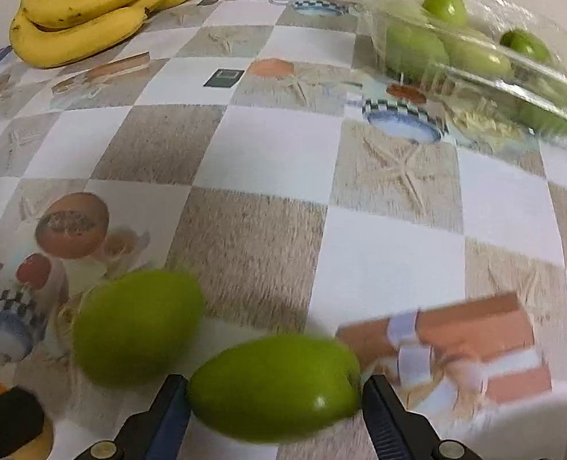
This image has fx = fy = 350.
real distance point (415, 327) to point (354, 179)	3.0 in.
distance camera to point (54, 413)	4.5 in.
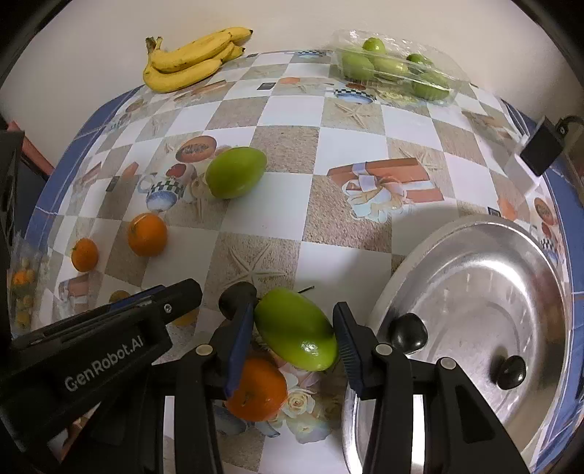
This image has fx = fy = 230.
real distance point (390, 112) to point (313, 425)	11.9 in.
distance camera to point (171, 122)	9.5 in.
